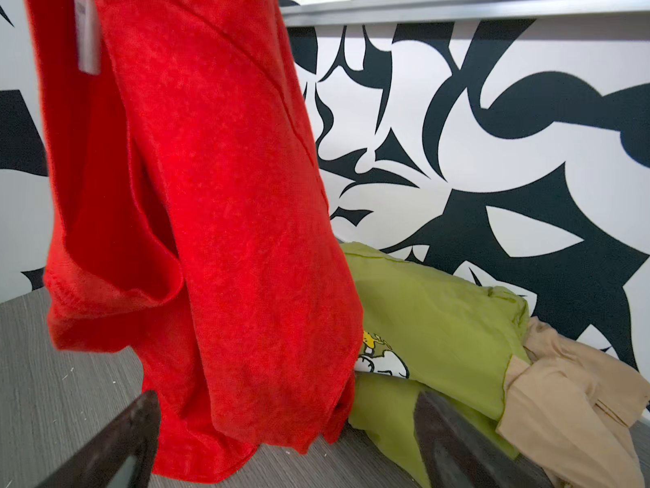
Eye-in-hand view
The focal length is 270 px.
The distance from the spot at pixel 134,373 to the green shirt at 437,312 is 42.6 cm.
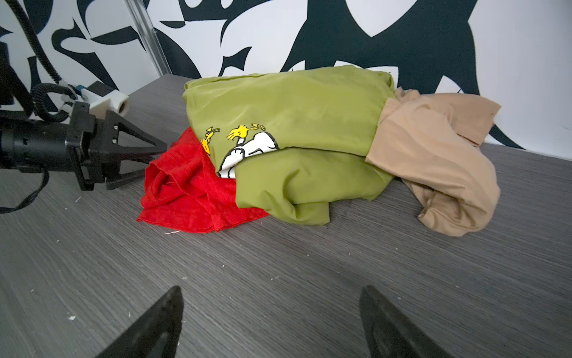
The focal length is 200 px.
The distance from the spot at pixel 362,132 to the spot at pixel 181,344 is 27.7 cm.
